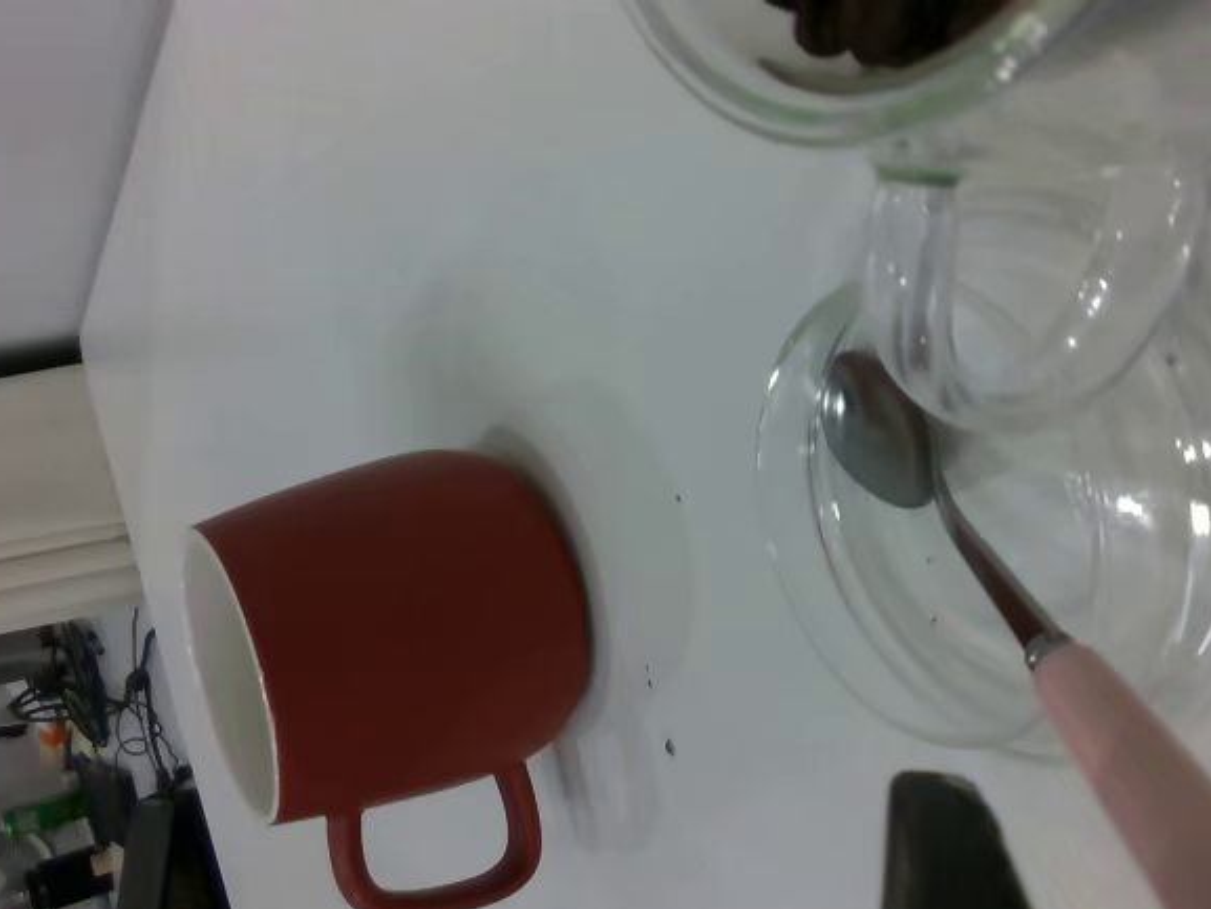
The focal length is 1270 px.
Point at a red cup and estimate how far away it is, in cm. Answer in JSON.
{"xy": [389, 609], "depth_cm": 30.5}
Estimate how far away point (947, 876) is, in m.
0.10
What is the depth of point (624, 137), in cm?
27.6
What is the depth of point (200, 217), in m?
0.57
